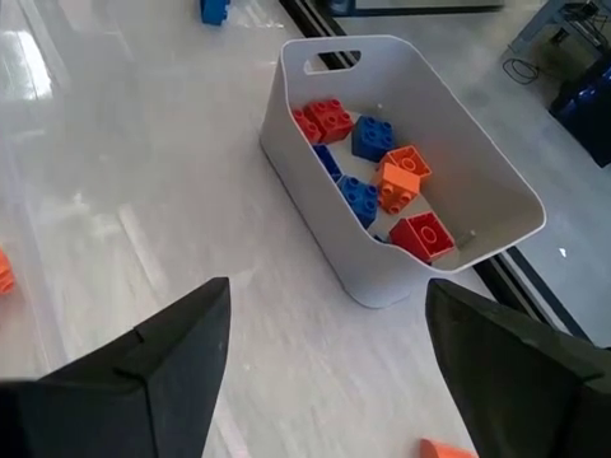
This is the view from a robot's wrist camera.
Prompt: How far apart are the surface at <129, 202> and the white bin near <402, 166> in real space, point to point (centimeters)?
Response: 21.9 cm

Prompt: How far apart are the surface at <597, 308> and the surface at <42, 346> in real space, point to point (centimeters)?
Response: 202.7 cm

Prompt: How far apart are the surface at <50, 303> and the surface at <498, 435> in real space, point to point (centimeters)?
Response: 23.1 cm

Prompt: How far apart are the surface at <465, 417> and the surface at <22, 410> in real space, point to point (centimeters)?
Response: 8.4 cm

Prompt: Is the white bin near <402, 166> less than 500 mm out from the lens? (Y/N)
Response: Y

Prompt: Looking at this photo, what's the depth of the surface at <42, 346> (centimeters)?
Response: 21.3 cm

